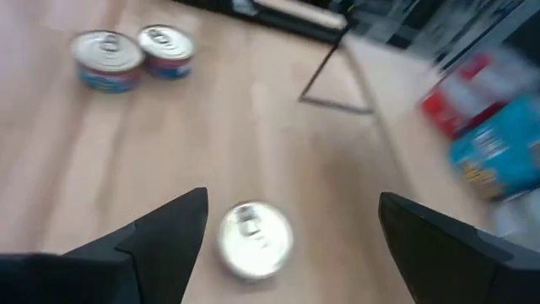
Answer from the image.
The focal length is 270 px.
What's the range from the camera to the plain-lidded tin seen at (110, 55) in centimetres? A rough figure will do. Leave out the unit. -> 36
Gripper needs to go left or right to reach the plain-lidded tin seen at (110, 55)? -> left
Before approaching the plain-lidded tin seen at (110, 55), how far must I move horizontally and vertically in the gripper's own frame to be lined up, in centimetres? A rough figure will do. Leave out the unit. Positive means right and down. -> (-23, -5)
